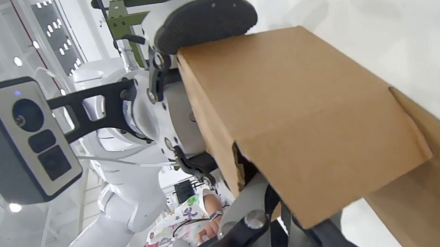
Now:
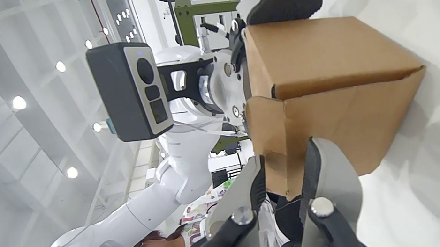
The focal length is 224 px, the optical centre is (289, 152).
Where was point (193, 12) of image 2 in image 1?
[130, 22]
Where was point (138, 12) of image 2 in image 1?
[71, 22]
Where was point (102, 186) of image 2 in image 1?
[52, 217]
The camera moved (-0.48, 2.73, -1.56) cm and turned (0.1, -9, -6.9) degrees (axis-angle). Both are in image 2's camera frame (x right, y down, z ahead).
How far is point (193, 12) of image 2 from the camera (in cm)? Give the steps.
In image 1: (130, 22)
Lens distortion: too large to triangulate
Estimated depth ≈ 73.8 cm
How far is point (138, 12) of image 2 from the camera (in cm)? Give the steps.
In image 1: (71, 22)
Lens distortion: too large to triangulate
Estimated depth ≈ 518.8 cm
